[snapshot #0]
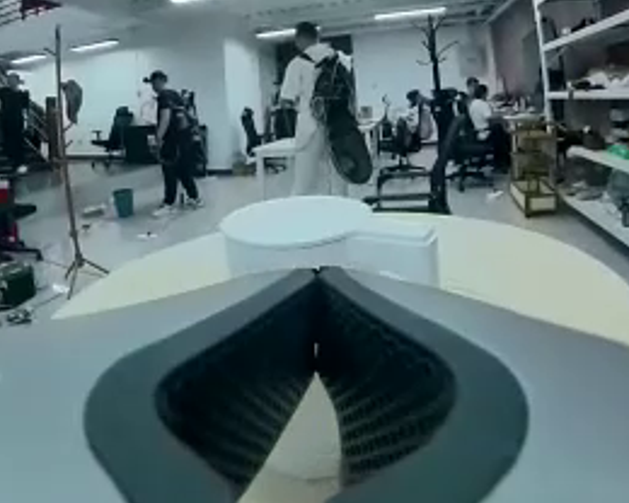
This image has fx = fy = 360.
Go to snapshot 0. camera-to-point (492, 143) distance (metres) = 4.2
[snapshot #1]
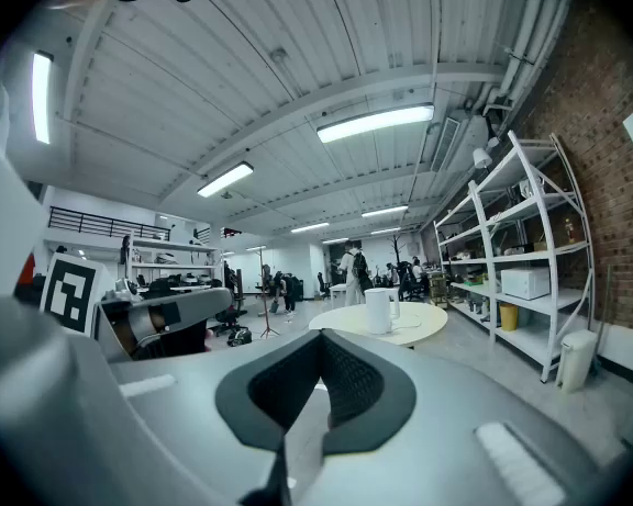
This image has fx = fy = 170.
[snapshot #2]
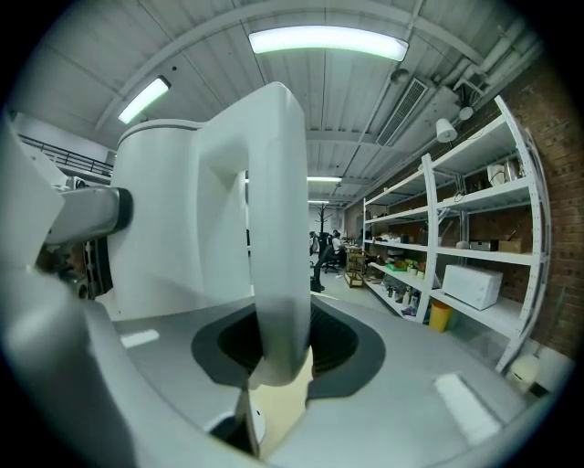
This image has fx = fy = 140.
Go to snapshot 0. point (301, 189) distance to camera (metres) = 2.7
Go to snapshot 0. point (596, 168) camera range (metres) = 2.5
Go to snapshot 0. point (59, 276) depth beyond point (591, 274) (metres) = 1.9
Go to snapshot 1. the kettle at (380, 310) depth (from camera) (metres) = 0.8
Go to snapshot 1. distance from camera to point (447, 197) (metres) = 3.3
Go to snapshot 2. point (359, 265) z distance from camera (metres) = 3.1
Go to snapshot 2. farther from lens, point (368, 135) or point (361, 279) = point (361, 279)
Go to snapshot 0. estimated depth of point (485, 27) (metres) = 4.0
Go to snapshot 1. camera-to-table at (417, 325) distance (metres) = 0.8
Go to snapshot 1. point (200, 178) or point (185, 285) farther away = point (185, 285)
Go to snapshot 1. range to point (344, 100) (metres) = 1.2
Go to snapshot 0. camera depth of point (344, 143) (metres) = 2.4
